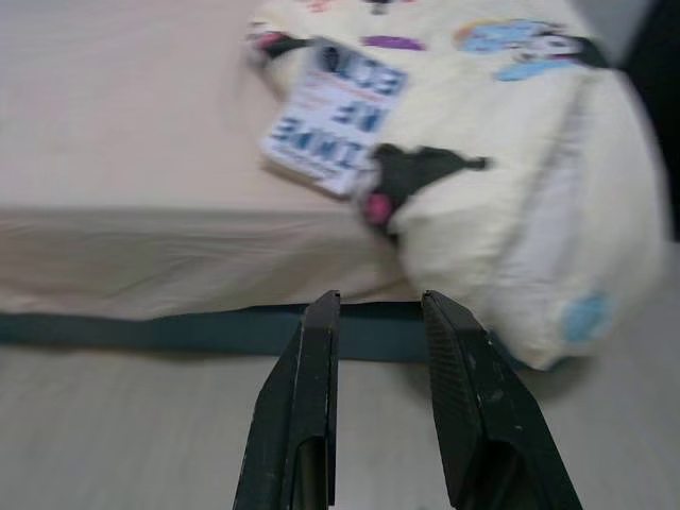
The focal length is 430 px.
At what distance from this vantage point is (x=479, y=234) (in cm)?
44.2

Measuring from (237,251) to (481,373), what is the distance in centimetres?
56.6

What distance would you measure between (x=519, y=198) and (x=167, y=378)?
752mm

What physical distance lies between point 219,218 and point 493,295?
35.9 centimetres

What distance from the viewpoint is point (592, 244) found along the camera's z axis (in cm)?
50.4

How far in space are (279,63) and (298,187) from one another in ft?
0.76

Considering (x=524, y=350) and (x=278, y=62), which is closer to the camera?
(x=524, y=350)

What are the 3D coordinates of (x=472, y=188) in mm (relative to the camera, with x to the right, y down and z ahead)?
(135, -65, 447)

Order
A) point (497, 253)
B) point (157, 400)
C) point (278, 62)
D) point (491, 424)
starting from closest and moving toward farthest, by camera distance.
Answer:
point (491, 424)
point (497, 253)
point (278, 62)
point (157, 400)

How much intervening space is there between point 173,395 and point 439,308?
87.6cm

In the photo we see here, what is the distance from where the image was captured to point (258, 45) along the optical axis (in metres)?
0.72

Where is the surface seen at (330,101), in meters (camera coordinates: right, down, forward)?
(-0.013, -0.206, 0.597)

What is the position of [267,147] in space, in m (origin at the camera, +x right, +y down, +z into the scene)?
(-0.100, -0.143, 0.595)

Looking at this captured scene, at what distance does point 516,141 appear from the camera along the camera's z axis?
1.495ft

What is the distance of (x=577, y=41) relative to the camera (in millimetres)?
715

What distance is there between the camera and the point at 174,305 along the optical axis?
2.356 ft

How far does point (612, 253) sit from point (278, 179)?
1.413 ft

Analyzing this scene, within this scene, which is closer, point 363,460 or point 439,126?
point 439,126

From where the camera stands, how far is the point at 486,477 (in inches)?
2.82

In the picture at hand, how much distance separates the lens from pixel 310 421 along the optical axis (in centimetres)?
6.8

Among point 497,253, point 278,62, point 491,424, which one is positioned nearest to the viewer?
point 491,424

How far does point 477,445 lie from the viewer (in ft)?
0.22

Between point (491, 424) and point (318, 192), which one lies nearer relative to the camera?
point (491, 424)
